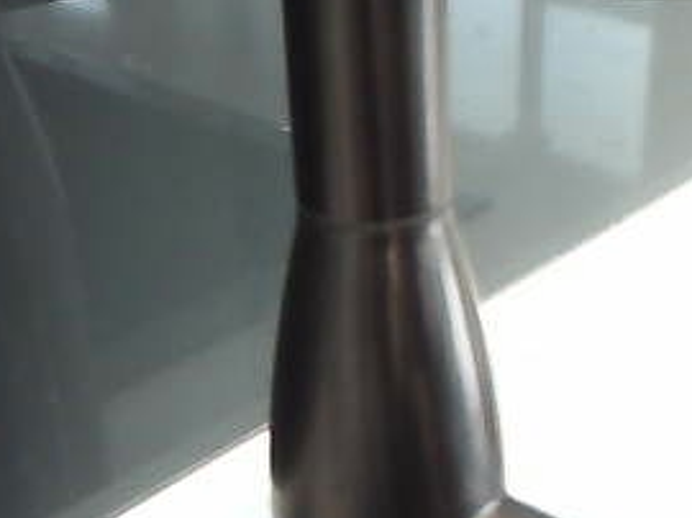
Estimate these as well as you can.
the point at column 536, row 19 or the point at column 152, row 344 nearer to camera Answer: The nearer to the camera, of the point at column 536, row 19 and the point at column 152, row 344, is the point at column 152, row 344.
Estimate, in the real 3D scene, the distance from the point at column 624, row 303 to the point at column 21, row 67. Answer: Taking depth into account, the point at column 624, row 303 and the point at column 21, row 67 are 9.0 inches apart.
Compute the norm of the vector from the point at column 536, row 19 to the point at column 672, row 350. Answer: The actual distance between the point at column 536, row 19 and the point at column 672, row 350 is close to 5.3 inches.
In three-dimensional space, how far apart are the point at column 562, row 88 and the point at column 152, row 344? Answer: The straight-line distance between the point at column 562, row 88 and the point at column 152, row 344 is 6.1 inches.
